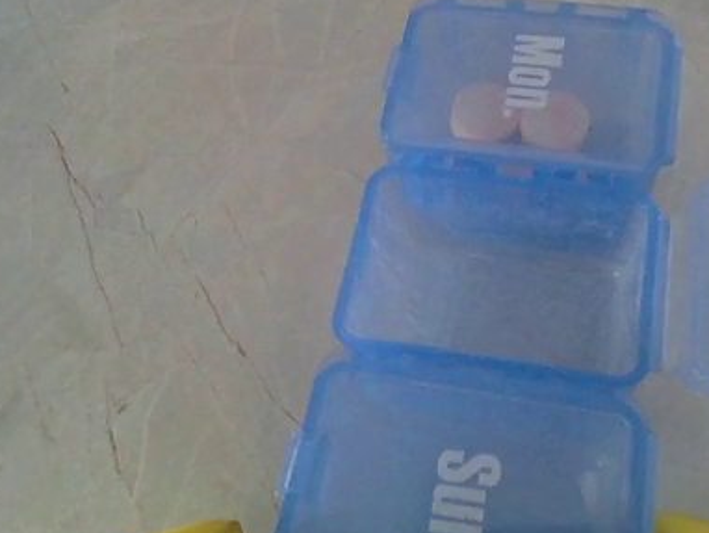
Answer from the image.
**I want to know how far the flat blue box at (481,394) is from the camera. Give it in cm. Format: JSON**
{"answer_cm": 9.3}

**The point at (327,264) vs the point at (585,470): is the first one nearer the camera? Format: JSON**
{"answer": false}

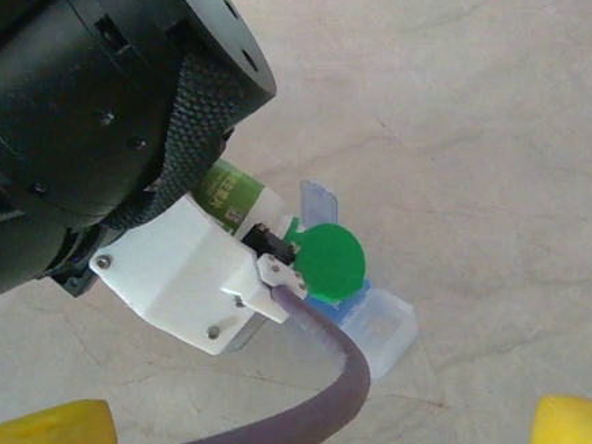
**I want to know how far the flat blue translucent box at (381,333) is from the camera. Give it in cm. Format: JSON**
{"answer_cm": 28.2}

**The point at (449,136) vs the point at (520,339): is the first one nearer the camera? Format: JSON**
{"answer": false}

